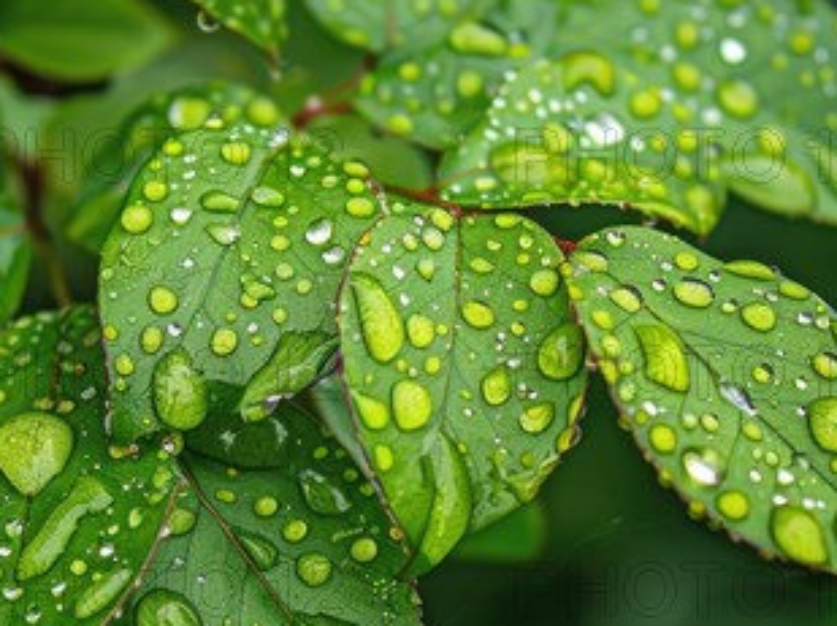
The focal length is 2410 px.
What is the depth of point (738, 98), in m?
0.213
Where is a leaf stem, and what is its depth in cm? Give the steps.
Location: (41, 231)
Opposite edges: (23, 158), (63, 304)
Apparent size = sqrt((63 - 23)**2 + (304 - 158)**2) = 151 px
Actual size ~ 1.5 cm
Distance = focal length * actual size / apparent size = 2410 * 1.5 / 151 = 23.9 cm
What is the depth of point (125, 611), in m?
0.177
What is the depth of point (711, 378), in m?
0.174
